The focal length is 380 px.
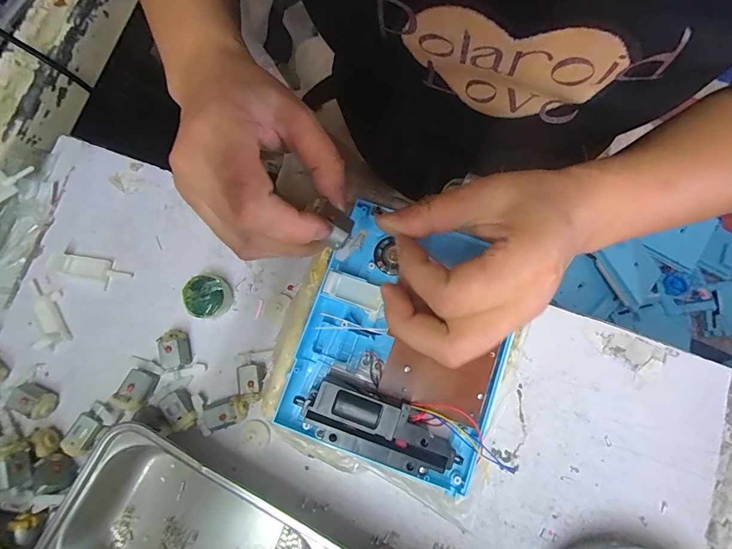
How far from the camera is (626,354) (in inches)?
11.63

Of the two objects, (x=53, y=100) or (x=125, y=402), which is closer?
(x=125, y=402)

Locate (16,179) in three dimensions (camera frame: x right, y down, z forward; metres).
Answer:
(-0.280, -0.076, 0.308)

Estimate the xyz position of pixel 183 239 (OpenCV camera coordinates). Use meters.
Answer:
(-0.149, -0.029, 0.315)

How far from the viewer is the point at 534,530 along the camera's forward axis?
0.906ft

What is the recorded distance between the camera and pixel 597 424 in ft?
0.943

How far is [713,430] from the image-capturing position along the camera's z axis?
0.288 meters

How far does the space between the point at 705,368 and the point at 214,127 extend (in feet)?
1.238

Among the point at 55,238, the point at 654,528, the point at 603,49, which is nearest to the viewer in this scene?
the point at 603,49

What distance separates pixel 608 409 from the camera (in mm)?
289

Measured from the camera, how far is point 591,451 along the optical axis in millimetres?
285

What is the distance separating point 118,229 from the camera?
12.51 inches

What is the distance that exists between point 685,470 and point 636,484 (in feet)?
0.128

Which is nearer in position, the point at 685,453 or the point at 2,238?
the point at 685,453

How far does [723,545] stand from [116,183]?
21.01 inches

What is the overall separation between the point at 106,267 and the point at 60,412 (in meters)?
0.114

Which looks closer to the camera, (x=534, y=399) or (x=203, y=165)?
(x=203, y=165)

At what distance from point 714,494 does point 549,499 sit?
11.9 cm

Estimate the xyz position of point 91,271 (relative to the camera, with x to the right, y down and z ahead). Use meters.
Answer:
(-0.219, -0.002, 0.307)

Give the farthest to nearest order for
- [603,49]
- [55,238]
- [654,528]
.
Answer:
1. [55,238]
2. [654,528]
3. [603,49]

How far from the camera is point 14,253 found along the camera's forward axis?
0.314 meters

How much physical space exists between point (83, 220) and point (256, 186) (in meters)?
0.240

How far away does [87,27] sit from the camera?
349mm
